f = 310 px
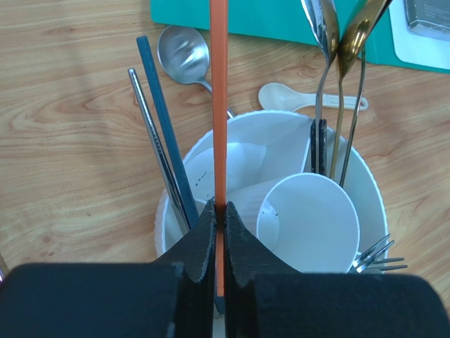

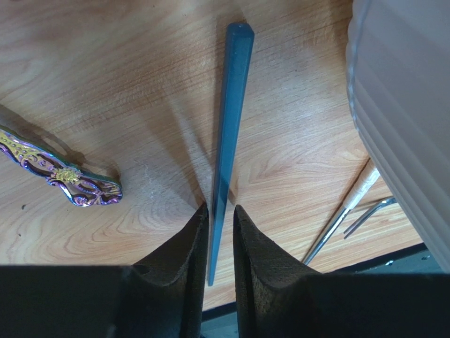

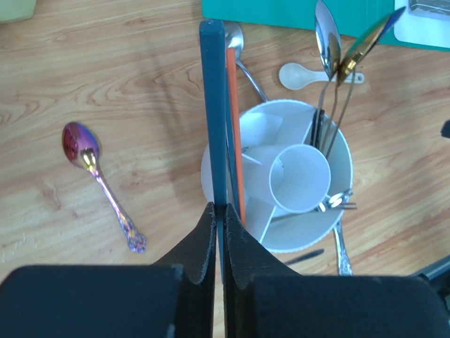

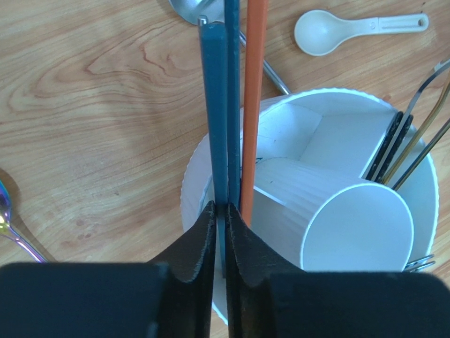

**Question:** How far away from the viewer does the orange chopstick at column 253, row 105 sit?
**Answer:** 11.2cm

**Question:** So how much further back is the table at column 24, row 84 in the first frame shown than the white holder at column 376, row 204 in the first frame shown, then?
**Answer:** 3.4cm

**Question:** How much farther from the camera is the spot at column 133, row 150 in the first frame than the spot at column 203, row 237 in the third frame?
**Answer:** 15.8cm

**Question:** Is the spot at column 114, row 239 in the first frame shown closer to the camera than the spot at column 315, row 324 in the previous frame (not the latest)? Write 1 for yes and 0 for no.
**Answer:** 0

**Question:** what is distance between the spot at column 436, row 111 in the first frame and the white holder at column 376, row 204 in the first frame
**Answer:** 24.4cm

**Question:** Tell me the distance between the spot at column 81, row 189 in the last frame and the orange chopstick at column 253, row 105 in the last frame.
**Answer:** 16.2cm

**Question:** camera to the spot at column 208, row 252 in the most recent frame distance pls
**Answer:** 8.9cm

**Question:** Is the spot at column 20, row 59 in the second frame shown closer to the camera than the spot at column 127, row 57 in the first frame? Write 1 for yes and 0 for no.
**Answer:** 1

